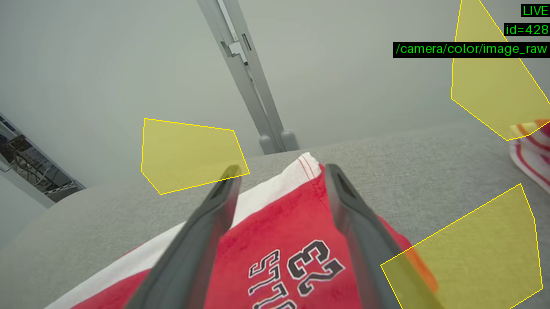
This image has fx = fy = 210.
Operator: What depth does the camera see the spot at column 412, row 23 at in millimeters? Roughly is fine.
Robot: 399 millimeters
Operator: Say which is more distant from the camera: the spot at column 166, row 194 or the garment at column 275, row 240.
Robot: the spot at column 166, row 194
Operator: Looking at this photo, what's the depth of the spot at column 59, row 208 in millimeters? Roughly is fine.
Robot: 417 millimeters
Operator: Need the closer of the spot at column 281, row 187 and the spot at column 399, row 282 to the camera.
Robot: the spot at column 399, row 282
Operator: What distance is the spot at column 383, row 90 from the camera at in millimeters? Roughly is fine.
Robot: 489 millimeters
